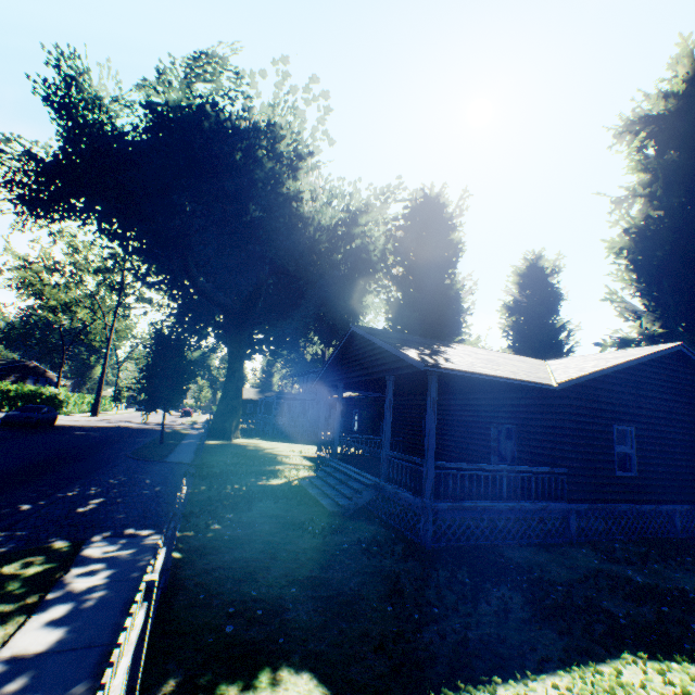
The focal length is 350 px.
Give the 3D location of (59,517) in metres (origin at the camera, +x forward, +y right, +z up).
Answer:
(8.26, -6.85, -4.04)

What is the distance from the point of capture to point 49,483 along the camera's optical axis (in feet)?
36.7

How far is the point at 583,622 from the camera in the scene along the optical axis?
584 centimetres

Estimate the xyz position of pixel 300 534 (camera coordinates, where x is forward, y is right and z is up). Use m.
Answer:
(8.75, -1.19, -4.72)

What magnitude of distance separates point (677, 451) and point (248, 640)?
50.4 feet

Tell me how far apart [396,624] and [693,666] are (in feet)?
13.8

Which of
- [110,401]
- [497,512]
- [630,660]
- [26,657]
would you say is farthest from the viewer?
[110,401]

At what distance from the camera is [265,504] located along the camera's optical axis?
11.2 metres

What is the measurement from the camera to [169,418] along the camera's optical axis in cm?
5544

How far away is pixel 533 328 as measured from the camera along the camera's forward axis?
84.5ft

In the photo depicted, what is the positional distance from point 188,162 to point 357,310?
1594 cm

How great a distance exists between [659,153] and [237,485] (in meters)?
27.6

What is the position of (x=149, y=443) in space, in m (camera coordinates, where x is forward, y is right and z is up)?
(22.47, -12.81, -6.21)

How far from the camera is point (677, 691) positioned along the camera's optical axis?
4320mm

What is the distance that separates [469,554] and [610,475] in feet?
20.4

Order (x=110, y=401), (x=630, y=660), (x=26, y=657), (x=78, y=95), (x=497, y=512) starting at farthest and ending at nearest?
(x=110, y=401) > (x=78, y=95) > (x=497, y=512) > (x=630, y=660) > (x=26, y=657)

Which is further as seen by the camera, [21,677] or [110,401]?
[110,401]

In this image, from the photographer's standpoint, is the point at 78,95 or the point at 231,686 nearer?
the point at 231,686

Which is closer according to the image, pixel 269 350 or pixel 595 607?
pixel 595 607

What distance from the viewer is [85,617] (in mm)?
4621

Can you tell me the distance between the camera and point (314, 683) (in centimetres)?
399

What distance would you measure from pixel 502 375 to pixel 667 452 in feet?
26.6

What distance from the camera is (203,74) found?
2616cm
